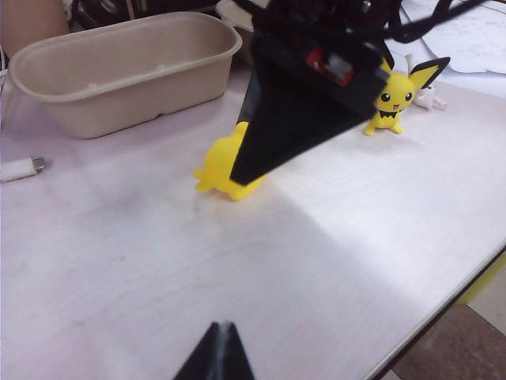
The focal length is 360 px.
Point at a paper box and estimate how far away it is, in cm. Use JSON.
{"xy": [119, 71], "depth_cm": 35.0}
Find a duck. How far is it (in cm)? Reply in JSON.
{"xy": [218, 165], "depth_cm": 22.9}
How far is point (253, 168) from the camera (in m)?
0.20
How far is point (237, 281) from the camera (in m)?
0.20
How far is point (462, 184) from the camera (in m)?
0.26
